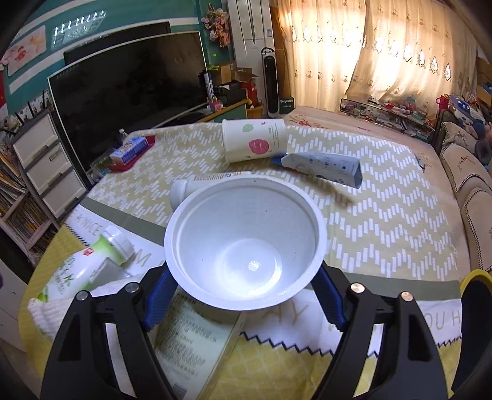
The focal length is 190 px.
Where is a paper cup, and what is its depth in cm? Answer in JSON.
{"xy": [255, 143], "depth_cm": 23.8}
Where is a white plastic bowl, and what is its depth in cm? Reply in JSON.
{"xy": [246, 243], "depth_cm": 13.9}
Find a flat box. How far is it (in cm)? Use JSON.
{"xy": [197, 338], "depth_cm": 9.2}
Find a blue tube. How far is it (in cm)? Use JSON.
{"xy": [323, 167], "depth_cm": 20.3}
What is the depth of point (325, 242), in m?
0.095
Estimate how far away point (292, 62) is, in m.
2.052
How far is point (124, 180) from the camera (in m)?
0.292
